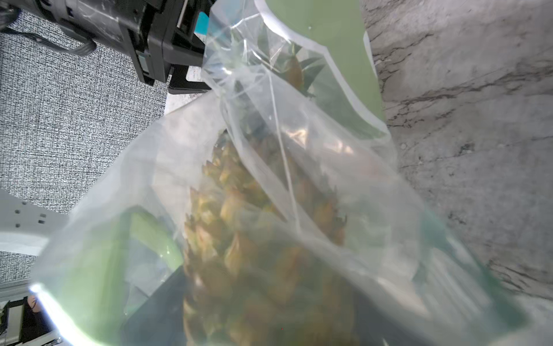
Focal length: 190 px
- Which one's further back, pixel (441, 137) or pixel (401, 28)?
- Pixel (401, 28).
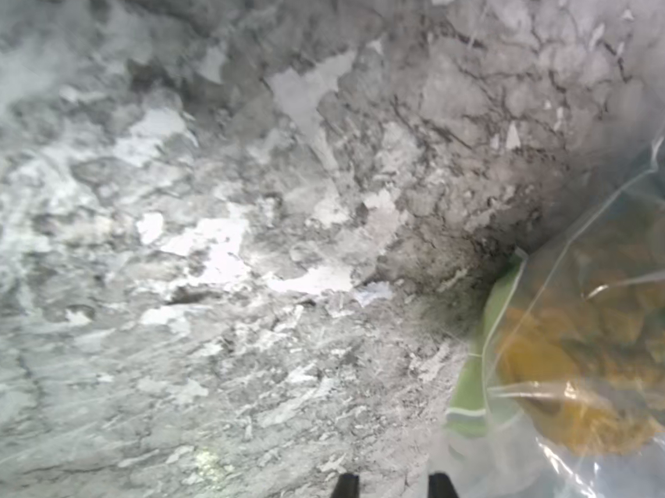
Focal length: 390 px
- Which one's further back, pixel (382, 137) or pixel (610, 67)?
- Pixel (610, 67).
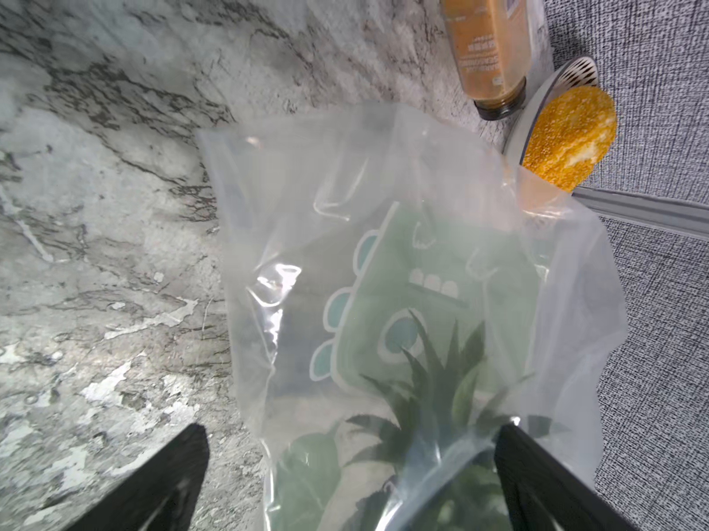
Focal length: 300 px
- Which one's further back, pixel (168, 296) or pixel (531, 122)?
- Pixel (531, 122).
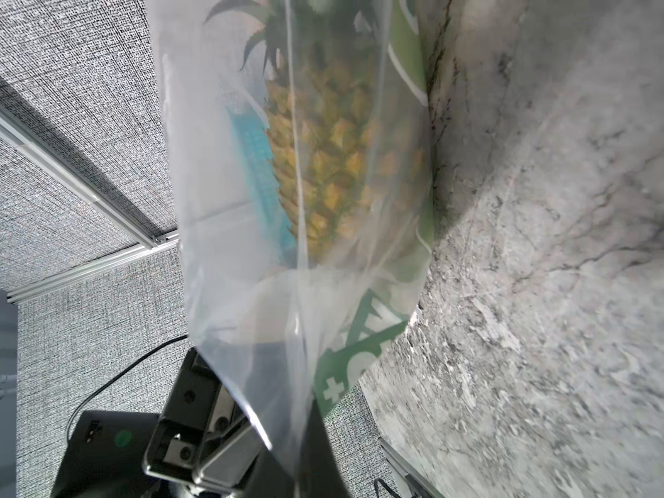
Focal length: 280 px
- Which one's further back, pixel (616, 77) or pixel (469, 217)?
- Pixel (469, 217).
